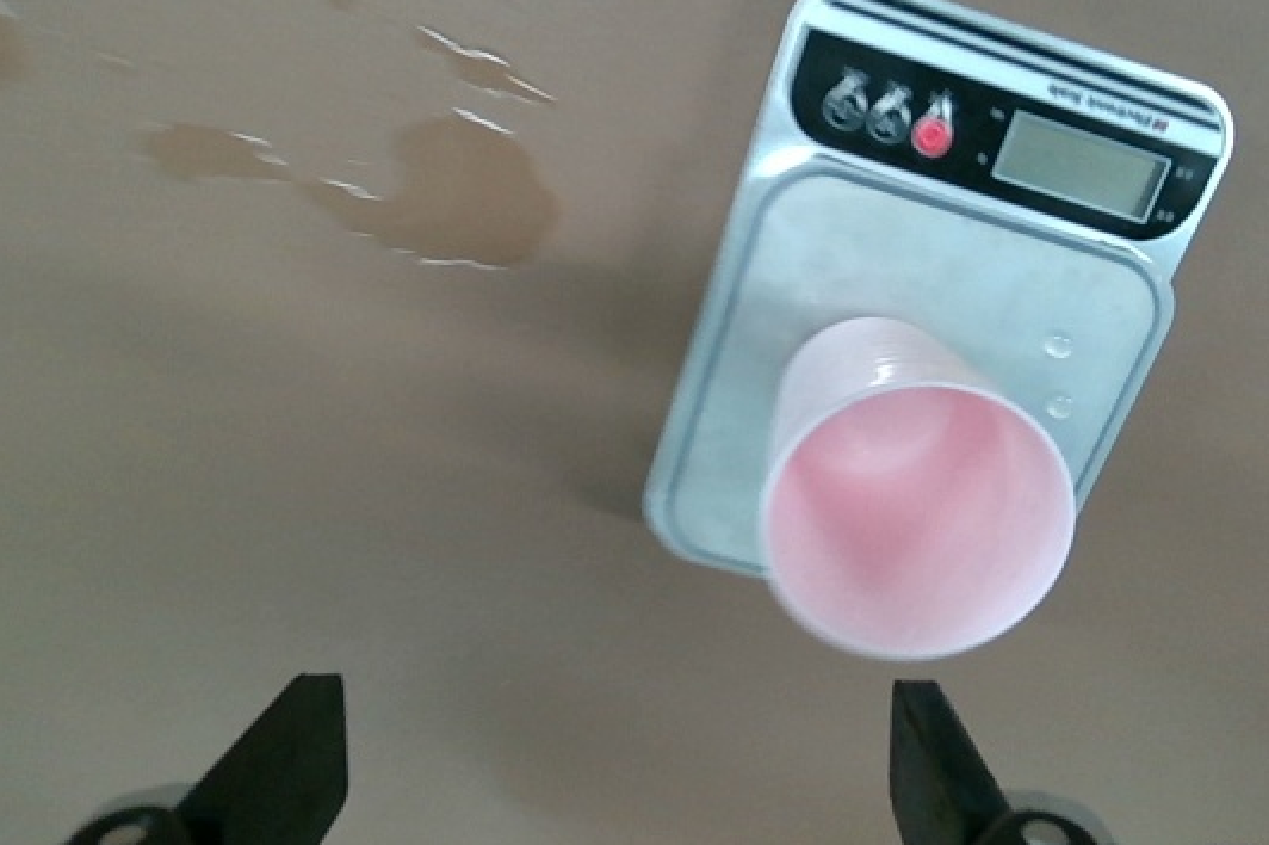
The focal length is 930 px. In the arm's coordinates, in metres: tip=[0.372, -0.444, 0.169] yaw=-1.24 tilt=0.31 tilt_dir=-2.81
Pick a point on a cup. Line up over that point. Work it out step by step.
Cup: at (919, 495)
Spot straight below the gripper: (648, 327)
Gap right in the picture ≈ 0.086 m
Gap up in the picture ≈ -0.036 m
Picture right, in the arm's axes = (cos(yaw), sin(yaw)) = (cos(-1.24), sin(-1.24)) = (0.325, -0.946)
Picture up, in the arm's axes = (-sin(yaw), cos(yaw)) = (0.946, 0.325)
Move = gap right × picture right + gap up × picture up = 0.086 × (0.325, -0.946) + (-0.036) × (0.946, 0.325) = (-0.006, -0.093) m
New position = tip + move = (0.372, -0.444) + (-0.006, -0.093) = (0.366, -0.537) m
Length of the move = √((-0.006)² + (-0.093)²) = 0.093 m
Already lined up (within 0.02 m)? 0.093 ≥ 0.02, so no
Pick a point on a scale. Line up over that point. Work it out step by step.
Scale: at (962, 173)
Spot straight below the gripper: (648, 327)
Gap right in the picture ≈ 0.101 m
Gap up in the picture ≈ 0.057 m
Picture right, in the arm's axes = (cos(yaw), sin(yaw)) = (cos(-1.24), sin(-1.24)) = (0.325, -0.946)
Picture up, in the arm's axes = (-sin(yaw), cos(yaw)) = (0.946, 0.325)
Move = gap right × picture right + gap up × picture up = 0.101 × (0.325, -0.946) + 0.057 × (0.946, 0.325) = (0.087, -0.077) m
New position = tip + move = (0.372, -0.444) + (0.087, -0.077) = (0.459, -0.521) m
Length of the move = √(0.087² + (-0.077)²) = 0.116 m
Already lined up (within 0.02 m)? 0.116 ≥ 0.02, so no
